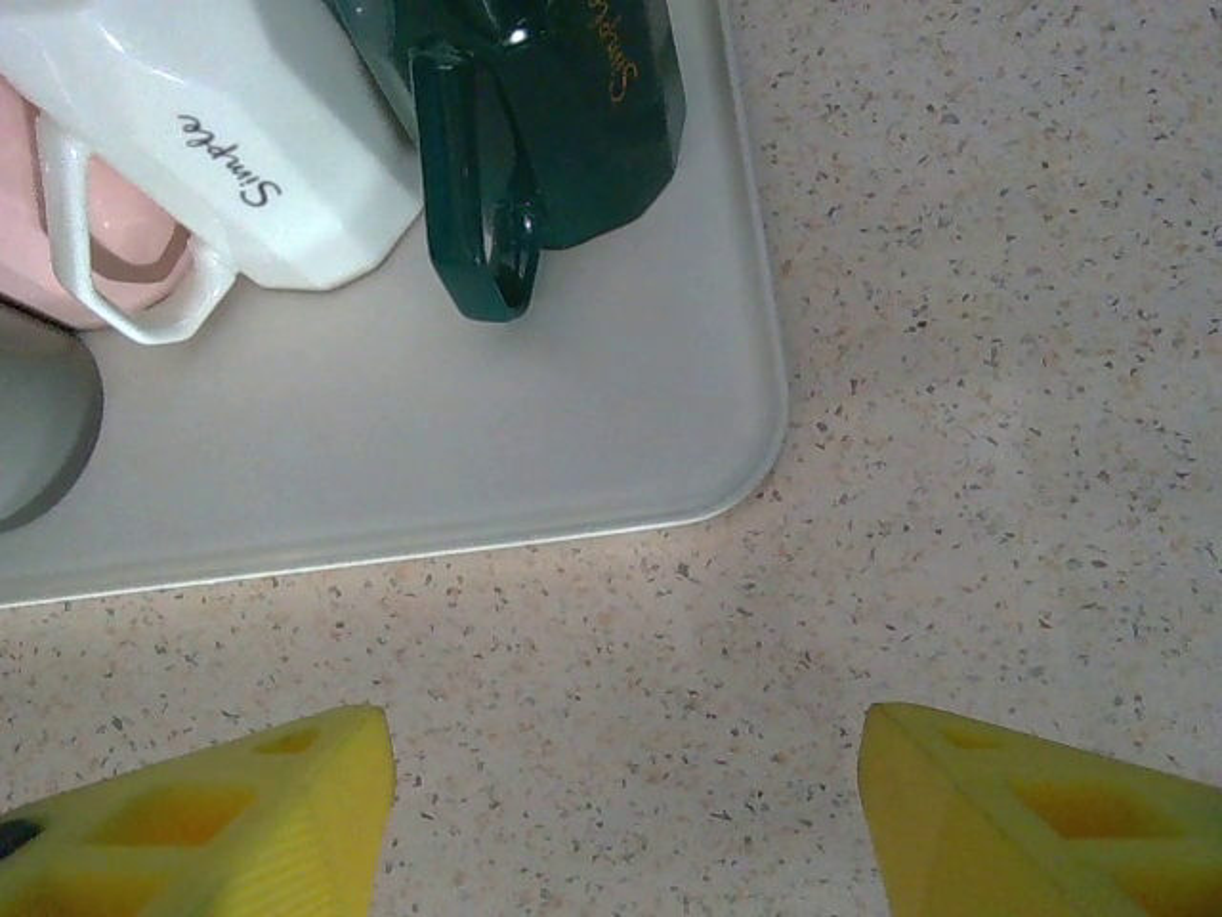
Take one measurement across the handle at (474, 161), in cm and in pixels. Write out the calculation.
Physical size ~ 6.7 cm
Endpoints: (462, 54), (492, 320)
Size in pixels = sqrt((492 - 462)**2 + (320 - 54)**2) = 268 px
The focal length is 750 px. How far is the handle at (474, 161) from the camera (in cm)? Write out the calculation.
Depth = focal length * physical size / size in pixels = 750 * 6.7 / 268 = 18.8 cm
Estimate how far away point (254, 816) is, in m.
0.065
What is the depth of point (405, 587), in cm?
23.3
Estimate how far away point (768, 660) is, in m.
0.211
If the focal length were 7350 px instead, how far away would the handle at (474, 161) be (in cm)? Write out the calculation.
Depth = focal length * physical size / size in pixels = 7350 * 6.7 / 268 = 183.8 cm
